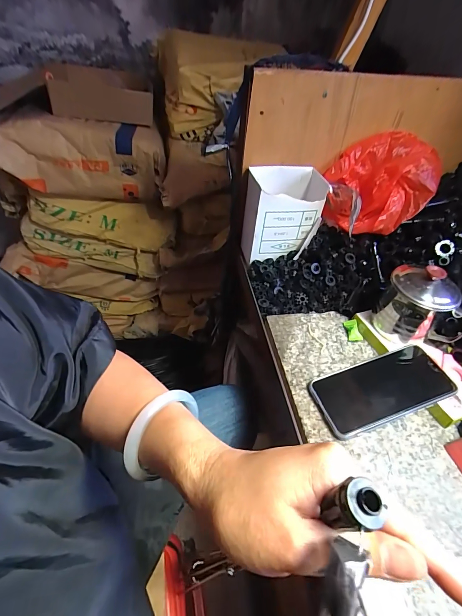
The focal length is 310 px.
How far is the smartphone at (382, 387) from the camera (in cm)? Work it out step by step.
Opposite edges: (321, 415), (441, 369)
Physical size across the line of sight ≈ 15.1 cm
Apparent size = √((441 − 321)² + (415 − 369)²) = 129 px
Depth = focal length × physical size ÷ apparent size = 310 × 15.1 ÷ 129 = 36.3 cm
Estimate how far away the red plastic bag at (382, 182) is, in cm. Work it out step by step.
Opposite edges: (323, 173), (442, 173)
Physical size across the line of sight ≈ 20.2 cm
Apparent size = 442 − 323 = 119 px
Depth = focal length × physical size ÷ apparent size = 310 × 20.2 ÷ 119 = 52.6 cm
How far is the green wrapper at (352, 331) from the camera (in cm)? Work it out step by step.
Opposite edges: (348, 320), (356, 342)
Physical size across the line of sight ≈ 3.4 cm
Apparent size = √((356 − 348)² + (342 − 320)²) = 23 px
Depth = focal length × physical size ÷ apparent size = 310 × 3.4 ÷ 23 = 45.8 cm
